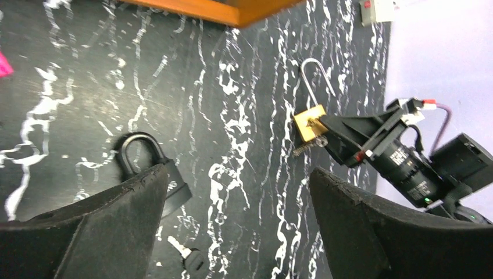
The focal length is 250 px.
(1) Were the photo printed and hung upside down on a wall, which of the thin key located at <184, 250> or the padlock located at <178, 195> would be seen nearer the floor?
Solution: the padlock
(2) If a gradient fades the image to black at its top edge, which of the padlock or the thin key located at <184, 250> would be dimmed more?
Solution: the padlock
